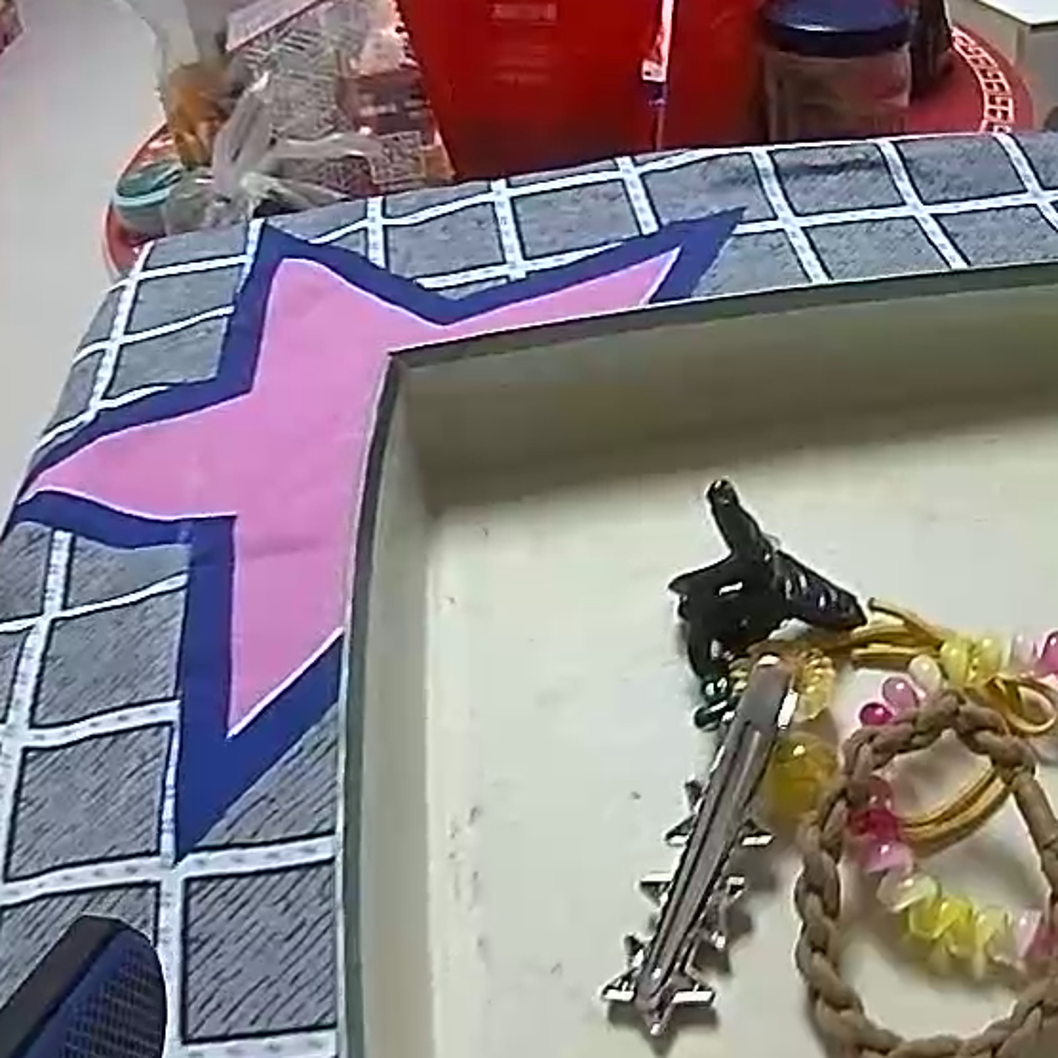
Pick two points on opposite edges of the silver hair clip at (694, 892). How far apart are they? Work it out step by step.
Physical span ≈ 6.5 cm
Edges: (647, 1031), (776, 657)
Span in the image = sqrt((776 - 647)^2 + (1031 - 657)^2) = 396 px
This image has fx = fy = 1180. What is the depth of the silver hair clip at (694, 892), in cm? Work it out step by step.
Distance = focal length * physical span / span in the image = 1180 * 6.5 / 396 = 19.4 cm
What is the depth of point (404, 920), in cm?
18.1
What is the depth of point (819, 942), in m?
0.173
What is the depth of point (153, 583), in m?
0.260
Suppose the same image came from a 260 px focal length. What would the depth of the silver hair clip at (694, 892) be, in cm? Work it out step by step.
Distance = focal length * physical span / span in the image = 260 * 6.5 / 396 = 4.3 cm
